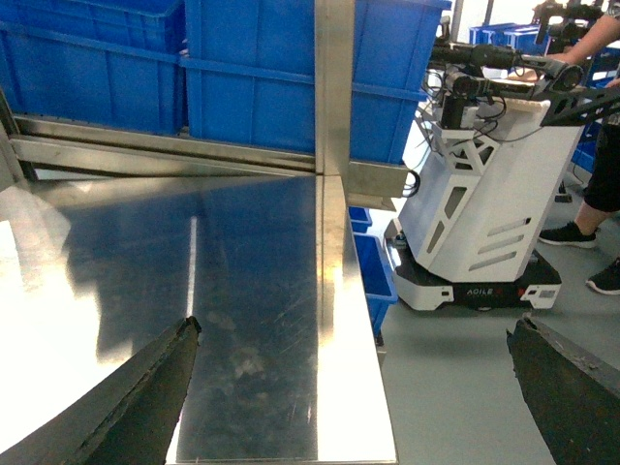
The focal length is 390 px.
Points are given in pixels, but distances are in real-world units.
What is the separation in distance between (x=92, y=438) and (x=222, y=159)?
2.506 feet

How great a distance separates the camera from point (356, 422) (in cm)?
30.6

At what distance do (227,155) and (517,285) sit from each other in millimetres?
1250

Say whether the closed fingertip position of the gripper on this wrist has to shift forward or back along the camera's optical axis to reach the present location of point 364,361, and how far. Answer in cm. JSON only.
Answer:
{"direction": "forward", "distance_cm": 25.9}

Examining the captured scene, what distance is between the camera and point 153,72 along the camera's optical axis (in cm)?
78.8

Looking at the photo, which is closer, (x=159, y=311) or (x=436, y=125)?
(x=159, y=311)

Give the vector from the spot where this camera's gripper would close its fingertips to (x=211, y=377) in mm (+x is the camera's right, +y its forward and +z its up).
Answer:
(-102, 242, -99)

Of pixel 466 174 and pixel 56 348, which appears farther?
pixel 466 174

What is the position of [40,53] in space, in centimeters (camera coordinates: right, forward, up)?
(-55.1, 77.1, 37.1)

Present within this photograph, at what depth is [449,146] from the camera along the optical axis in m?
1.28

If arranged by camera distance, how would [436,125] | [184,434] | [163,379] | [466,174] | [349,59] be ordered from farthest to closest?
1. [466,174]
2. [436,125]
3. [349,59]
4. [184,434]
5. [163,379]

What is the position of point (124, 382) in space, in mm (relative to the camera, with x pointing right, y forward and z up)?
(-38, 77, -28)

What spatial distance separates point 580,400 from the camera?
74mm

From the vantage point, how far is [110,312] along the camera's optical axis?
41.5cm

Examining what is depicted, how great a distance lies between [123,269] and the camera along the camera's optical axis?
1.588 feet

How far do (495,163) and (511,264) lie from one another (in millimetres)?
403

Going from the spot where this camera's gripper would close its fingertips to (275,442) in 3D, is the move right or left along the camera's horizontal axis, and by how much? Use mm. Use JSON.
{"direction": "left", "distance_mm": 40}

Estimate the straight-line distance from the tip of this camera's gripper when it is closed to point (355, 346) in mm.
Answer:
289

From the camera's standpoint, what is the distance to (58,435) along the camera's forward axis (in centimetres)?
6.5

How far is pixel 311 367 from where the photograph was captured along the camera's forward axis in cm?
35.4

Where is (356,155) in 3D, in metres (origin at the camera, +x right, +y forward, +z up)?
(0.085, 0.829, 0.179)

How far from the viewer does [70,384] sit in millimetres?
334

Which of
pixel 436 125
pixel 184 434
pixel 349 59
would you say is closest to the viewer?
pixel 184 434

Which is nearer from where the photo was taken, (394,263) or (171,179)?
(171,179)

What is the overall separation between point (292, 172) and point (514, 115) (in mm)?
878

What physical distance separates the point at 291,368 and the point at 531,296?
146.8cm

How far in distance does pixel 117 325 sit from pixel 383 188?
59.2 cm
